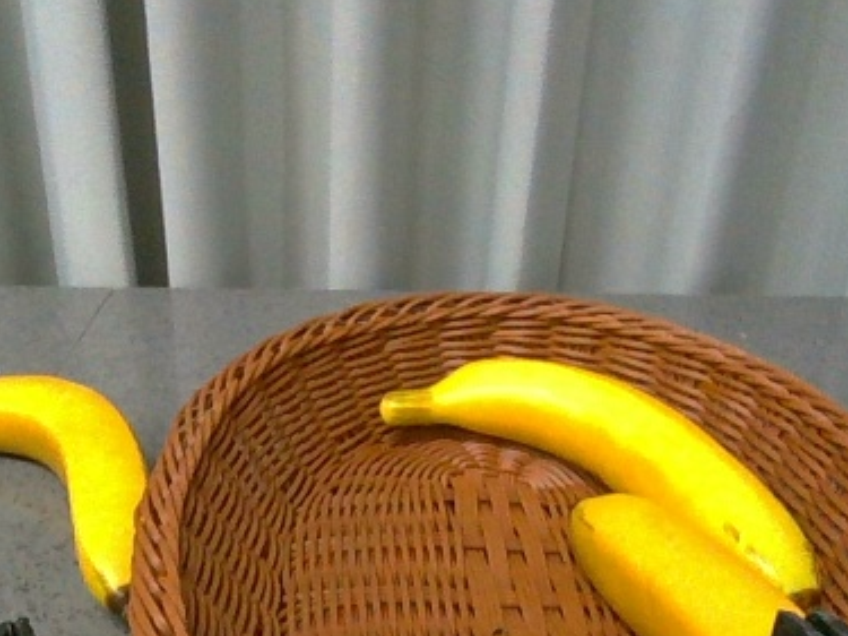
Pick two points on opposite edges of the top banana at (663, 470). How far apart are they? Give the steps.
Actual size ≈ 15.9 cm
Endpoints: (446, 376), (799, 529)
Size in pixels = √((799 - 446)² + (529 - 376)²) = 385 px
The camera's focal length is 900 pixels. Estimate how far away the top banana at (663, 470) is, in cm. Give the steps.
Distance from the camera = focal length · actual size / size in pixels = 900 · 15.9 / 385 = 37.2 cm
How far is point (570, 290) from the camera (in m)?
0.68
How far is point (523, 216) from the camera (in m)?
0.63
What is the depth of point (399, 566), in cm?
34.9
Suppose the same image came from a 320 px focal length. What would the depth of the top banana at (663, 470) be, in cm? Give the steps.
Distance from the camera = focal length · actual size / size in pixels = 320 · 15.9 / 385 = 13.2 cm
